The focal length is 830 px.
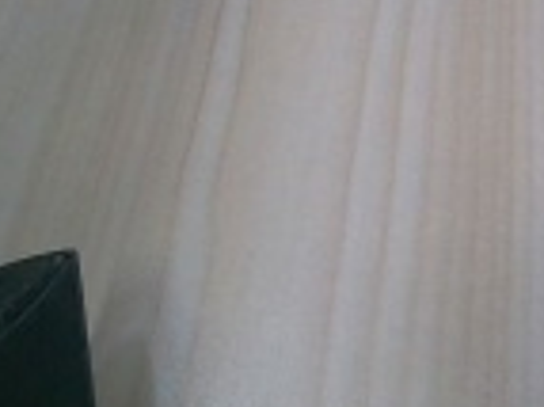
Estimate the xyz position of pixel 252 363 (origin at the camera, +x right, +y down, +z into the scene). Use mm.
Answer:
(-2, 21, 106)

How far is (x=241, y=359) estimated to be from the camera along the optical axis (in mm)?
106

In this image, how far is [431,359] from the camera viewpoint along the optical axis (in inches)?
4.11

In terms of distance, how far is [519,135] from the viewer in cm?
12.2

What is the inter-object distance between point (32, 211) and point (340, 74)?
50 millimetres

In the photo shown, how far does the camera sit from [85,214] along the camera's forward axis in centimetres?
11.9

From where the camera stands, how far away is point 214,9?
138 millimetres

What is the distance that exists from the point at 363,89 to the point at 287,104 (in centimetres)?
1.2

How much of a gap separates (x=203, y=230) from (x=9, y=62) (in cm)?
4.4

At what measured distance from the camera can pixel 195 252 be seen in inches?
4.50

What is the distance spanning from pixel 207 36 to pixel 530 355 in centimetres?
7.1

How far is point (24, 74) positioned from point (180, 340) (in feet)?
0.170

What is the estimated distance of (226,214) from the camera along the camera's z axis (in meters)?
0.117

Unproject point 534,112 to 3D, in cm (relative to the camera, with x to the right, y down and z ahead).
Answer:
(4.0, -1.4, 12.4)

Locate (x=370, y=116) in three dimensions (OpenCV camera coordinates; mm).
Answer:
(15, -13, 125)

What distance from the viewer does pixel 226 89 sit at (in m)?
0.129

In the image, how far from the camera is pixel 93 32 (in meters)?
0.136

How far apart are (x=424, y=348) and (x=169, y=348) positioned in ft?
0.108
